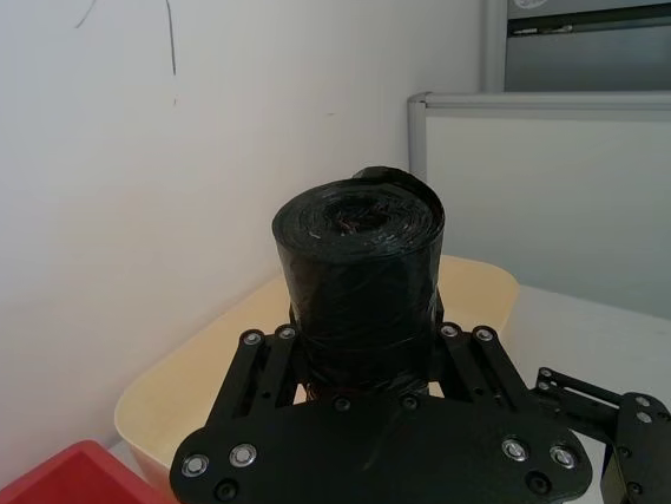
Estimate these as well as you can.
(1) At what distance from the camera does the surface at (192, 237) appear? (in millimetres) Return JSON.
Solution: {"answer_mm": 489}
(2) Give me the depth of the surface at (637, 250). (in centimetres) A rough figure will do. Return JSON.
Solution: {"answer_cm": 67}
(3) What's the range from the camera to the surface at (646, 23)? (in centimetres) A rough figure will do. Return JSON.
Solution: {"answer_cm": 85}
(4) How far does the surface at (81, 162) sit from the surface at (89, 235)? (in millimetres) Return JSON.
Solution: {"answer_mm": 60}
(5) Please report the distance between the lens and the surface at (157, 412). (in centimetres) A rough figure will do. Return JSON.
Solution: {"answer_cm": 42}
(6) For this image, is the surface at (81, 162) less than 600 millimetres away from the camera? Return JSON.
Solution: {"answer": true}
